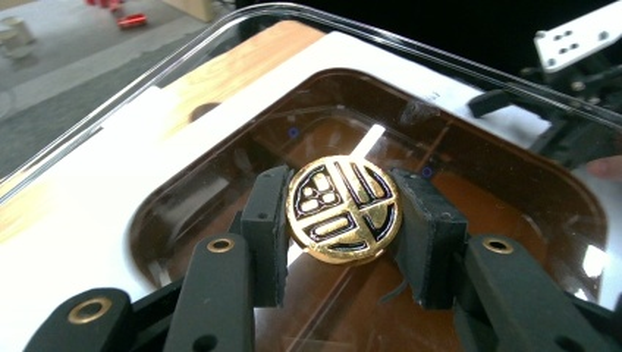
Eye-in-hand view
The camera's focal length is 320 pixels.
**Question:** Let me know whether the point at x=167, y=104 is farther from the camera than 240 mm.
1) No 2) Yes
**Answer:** 2

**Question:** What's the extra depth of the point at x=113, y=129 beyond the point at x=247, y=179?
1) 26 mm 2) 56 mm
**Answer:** 2

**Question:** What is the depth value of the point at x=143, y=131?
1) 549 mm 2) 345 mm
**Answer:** 2

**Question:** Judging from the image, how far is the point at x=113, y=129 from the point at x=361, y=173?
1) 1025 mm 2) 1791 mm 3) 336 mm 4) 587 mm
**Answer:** 3

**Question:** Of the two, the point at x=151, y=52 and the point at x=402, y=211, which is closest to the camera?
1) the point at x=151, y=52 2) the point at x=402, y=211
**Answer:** 2

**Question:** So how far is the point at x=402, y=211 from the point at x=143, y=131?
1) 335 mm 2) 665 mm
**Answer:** 1

